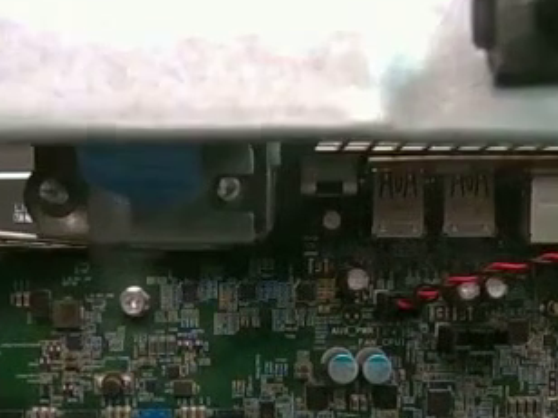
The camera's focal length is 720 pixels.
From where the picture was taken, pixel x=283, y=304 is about 0.195 m away.
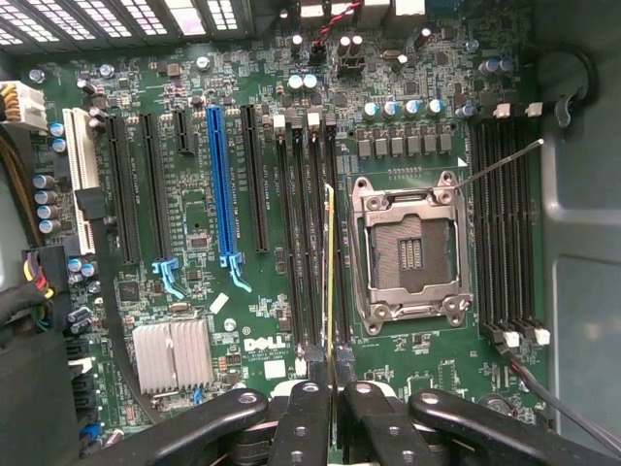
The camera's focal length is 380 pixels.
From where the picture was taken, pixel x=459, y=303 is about 0.253 m away.
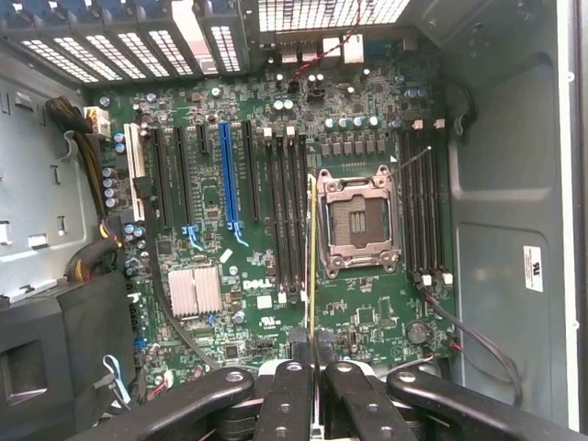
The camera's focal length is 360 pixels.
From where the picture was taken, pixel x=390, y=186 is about 0.344 m away.
